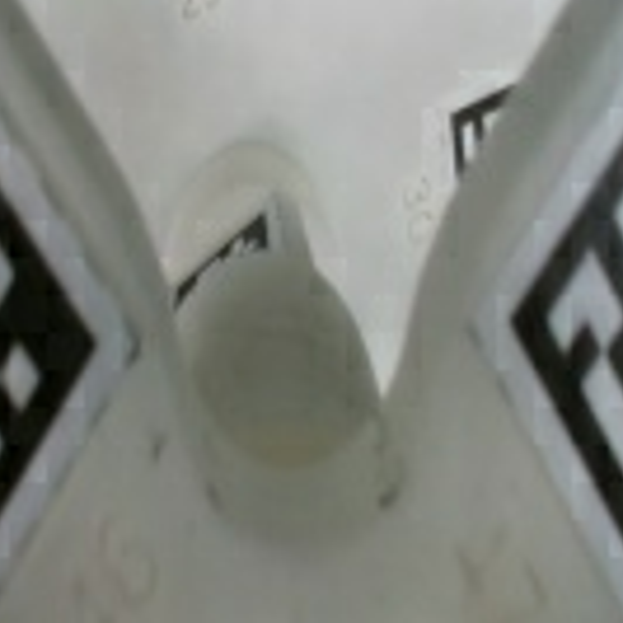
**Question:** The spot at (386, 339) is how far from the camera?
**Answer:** I'd estimate 17.4 cm.

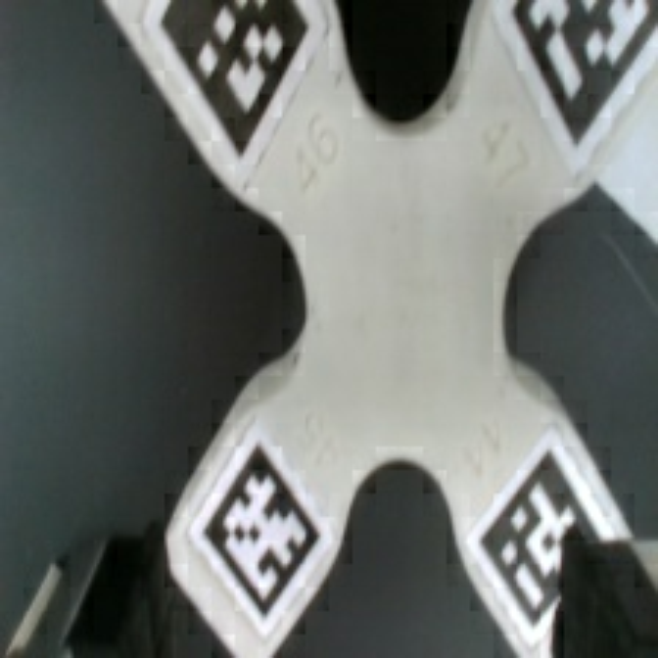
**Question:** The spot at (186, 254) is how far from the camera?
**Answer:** I'd estimate 13.7 cm.

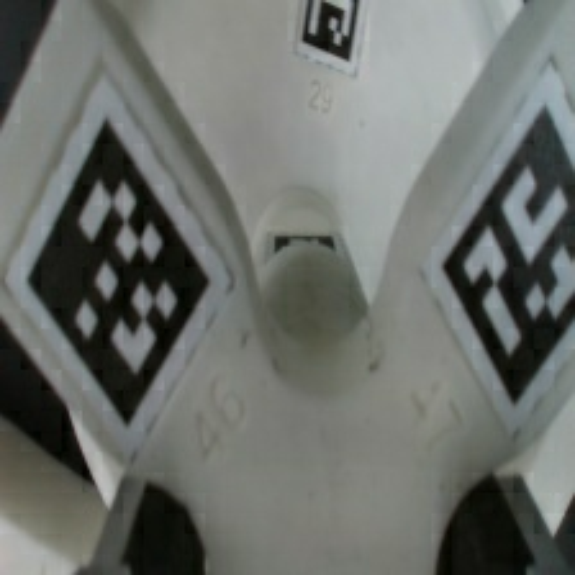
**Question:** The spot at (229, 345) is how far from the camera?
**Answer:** I'd estimate 6.4 cm.

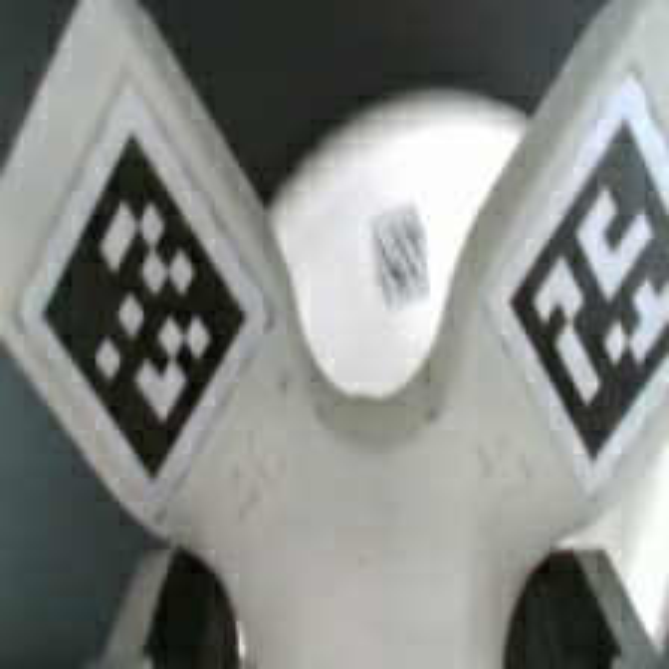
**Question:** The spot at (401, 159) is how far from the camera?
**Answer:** I'd estimate 20.2 cm.

